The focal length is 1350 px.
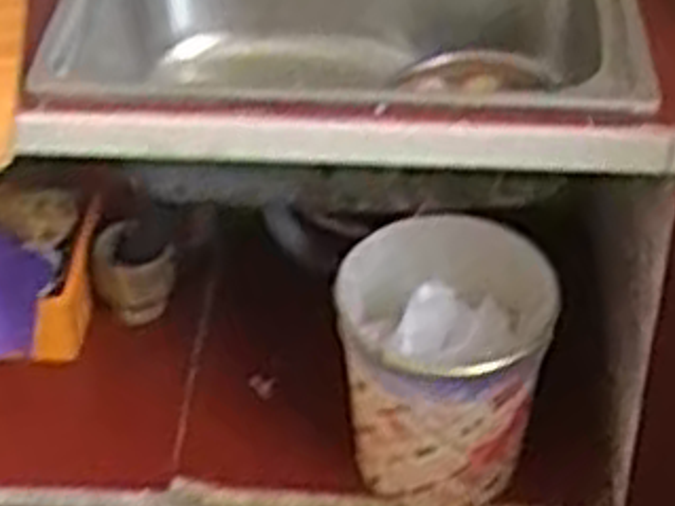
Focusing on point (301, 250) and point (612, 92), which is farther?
point (301, 250)

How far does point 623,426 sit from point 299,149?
1.837ft

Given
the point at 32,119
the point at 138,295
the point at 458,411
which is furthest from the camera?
the point at 138,295

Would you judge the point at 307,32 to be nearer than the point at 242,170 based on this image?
No

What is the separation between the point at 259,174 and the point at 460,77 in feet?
0.924

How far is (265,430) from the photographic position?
1.803 metres

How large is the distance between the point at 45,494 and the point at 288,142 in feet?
2.121

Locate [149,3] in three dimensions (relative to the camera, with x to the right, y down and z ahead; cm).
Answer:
(-21.8, -29.0, 156.0)

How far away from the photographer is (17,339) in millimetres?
1705

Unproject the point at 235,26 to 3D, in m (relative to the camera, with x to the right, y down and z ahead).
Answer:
(-0.117, -0.260, 1.543)

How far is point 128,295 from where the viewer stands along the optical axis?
1.766m

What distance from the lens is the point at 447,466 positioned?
1.511 m

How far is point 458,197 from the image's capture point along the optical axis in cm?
141.1

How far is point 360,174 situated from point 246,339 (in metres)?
0.458

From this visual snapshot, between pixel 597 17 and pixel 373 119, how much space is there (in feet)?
1.064

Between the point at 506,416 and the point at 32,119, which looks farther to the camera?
the point at 506,416

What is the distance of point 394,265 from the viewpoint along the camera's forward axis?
153.1 centimetres

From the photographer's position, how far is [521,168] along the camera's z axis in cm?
127.3

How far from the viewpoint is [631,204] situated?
1.966 metres

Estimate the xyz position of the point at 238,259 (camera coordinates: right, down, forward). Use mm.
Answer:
(-120, 8, 1627)

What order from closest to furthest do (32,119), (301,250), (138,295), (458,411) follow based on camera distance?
(32,119)
(458,411)
(301,250)
(138,295)

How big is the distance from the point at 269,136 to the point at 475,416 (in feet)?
1.358

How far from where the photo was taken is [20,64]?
130.1cm
